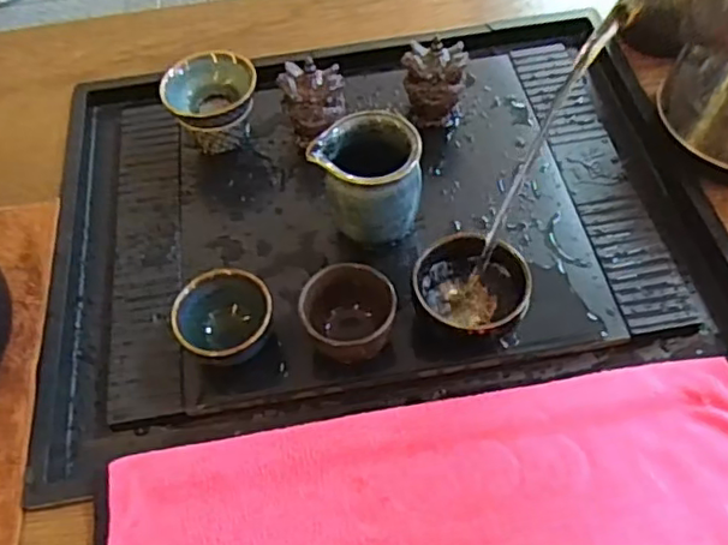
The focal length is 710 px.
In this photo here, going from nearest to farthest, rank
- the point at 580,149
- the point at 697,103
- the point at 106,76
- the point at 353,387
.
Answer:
the point at 353,387
the point at 697,103
the point at 580,149
the point at 106,76

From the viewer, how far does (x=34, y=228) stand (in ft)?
1.78

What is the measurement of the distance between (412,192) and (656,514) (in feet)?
0.83

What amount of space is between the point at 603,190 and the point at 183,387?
13.40 inches

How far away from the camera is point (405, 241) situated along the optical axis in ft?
1.72

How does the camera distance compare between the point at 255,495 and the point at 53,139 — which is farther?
the point at 53,139

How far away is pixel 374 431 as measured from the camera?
1.384 ft

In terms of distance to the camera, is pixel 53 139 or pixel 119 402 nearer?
pixel 119 402

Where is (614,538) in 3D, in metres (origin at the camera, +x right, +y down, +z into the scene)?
(0.136, 0.144, 0.383)

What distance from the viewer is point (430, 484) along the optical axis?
15.87 inches

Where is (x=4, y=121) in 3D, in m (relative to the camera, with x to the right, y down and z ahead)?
(-0.319, -0.134, 0.625)

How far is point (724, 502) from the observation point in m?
0.39

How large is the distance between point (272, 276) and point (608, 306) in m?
0.24

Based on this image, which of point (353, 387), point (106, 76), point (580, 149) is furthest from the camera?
point (106, 76)

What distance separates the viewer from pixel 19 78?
26.09 inches

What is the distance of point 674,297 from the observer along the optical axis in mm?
483

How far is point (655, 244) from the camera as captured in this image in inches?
19.97

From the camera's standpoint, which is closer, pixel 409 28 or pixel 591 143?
pixel 591 143

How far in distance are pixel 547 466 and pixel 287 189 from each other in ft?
0.95

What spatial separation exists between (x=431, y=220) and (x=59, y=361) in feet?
0.93

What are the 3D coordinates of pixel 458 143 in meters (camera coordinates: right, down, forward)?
(0.078, -0.107, 0.582)

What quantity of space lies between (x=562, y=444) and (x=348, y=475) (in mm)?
127

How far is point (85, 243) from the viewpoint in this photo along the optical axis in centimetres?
55.7
